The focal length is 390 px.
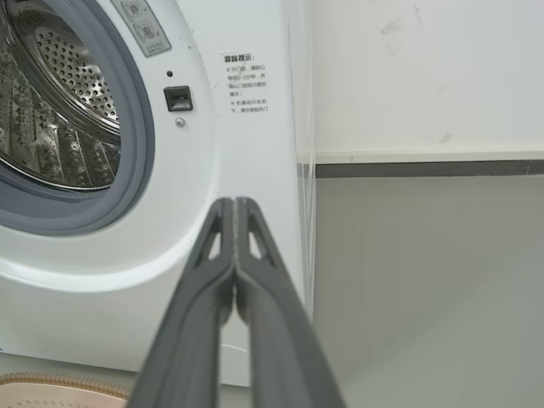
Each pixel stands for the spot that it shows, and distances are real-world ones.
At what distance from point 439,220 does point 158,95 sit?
0.732m

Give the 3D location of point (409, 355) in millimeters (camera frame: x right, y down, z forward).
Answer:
(216, 239, 649)

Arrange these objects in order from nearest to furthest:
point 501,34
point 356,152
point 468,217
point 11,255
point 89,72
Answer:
point 11,255 < point 89,72 < point 501,34 < point 468,217 < point 356,152

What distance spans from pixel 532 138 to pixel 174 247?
0.862 metres

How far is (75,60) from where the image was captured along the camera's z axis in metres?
0.689

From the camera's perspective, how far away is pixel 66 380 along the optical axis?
47.7 centimetres

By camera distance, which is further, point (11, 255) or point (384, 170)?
point (384, 170)

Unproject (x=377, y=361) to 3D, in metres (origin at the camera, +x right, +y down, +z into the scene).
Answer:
(0.165, 0.248, 0.645)

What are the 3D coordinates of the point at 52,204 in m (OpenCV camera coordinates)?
(-0.289, 0.001, 0.481)

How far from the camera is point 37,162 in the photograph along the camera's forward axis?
1.797 ft

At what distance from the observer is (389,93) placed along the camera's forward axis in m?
0.891

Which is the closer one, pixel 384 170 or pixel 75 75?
pixel 75 75

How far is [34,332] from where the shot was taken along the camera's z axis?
58.8 centimetres

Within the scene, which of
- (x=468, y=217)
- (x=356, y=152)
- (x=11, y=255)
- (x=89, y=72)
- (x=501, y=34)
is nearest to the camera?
(x=11, y=255)

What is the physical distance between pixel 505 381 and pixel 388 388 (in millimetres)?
167

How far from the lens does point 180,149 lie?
360 millimetres

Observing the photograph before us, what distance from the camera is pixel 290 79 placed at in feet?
0.953

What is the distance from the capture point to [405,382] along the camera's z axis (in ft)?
2.017

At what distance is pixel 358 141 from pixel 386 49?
225 millimetres

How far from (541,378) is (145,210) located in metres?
0.614

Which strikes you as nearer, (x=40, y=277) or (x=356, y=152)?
(x=40, y=277)

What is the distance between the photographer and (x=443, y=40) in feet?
2.654

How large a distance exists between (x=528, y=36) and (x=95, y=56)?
83.1 cm
